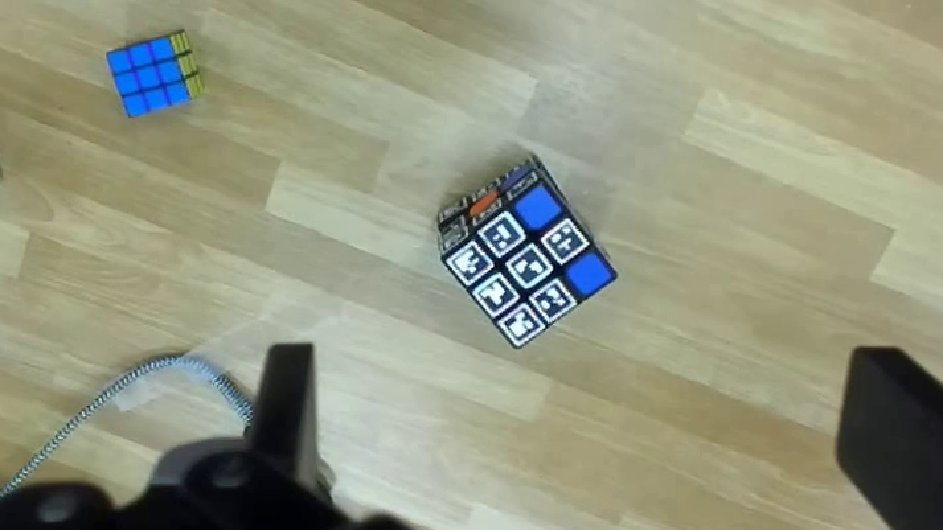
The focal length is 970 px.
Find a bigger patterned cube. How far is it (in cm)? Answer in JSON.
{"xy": [523, 254], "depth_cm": 40.9}
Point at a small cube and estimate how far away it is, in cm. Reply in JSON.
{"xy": [152, 65], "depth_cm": 41.5}
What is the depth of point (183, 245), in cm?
47.1
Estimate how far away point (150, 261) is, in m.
0.474
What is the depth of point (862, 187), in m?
0.451
